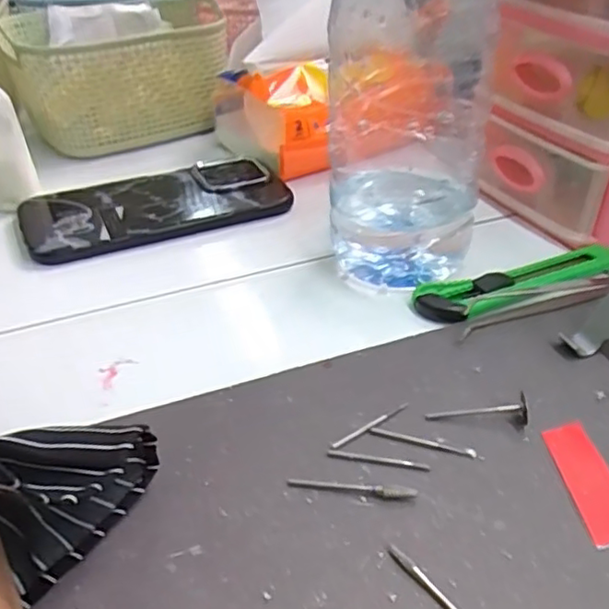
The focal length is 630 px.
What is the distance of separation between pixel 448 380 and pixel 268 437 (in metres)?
0.090

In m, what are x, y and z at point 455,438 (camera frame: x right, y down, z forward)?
(0.066, 0.058, 0.267)

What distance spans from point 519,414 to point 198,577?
0.150 m

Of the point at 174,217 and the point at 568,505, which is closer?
the point at 568,505

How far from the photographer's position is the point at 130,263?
0.407m

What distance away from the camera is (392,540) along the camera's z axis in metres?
0.226

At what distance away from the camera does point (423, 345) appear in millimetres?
321

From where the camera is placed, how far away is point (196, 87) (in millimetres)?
542

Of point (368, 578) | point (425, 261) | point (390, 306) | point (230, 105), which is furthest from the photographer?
point (230, 105)

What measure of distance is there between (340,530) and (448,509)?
4.3cm

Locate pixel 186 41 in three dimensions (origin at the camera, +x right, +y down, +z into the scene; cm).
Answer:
(-8.7, -19.6, 51.4)

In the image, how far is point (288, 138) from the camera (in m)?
0.464

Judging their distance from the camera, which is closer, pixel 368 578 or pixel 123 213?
pixel 368 578

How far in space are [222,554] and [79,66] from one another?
1.243ft

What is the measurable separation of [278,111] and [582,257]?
0.787 feet

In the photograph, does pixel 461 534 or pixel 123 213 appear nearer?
pixel 461 534

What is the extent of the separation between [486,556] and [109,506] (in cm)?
14.4

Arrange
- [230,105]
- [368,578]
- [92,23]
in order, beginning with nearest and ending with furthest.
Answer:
[368,578] < [230,105] < [92,23]

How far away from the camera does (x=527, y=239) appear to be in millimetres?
458

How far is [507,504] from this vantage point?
23.6cm

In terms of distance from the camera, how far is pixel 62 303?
1.210 ft

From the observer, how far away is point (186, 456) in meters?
0.266

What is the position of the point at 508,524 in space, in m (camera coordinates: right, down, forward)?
(0.078, 0.084, 0.229)
